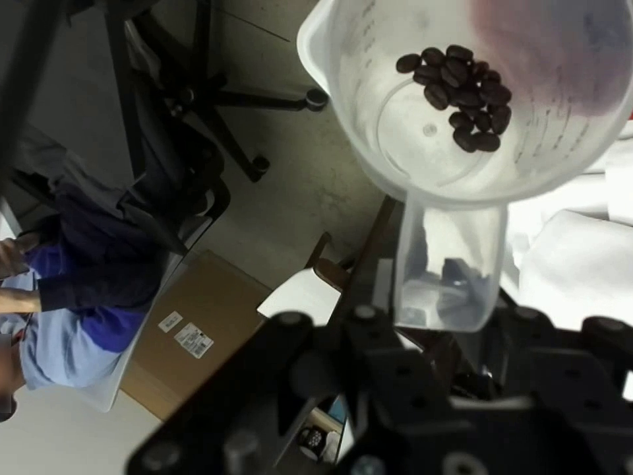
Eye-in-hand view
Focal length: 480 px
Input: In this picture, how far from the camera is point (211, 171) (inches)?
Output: Around 55.1 inches
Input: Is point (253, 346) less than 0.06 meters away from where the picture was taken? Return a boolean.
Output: False
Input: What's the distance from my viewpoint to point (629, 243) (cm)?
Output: Around 35.0 centimeters
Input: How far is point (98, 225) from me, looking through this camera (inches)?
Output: Around 47.4 inches
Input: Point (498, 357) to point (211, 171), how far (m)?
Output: Around 1.329 meters
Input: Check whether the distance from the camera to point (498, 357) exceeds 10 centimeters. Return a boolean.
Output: True
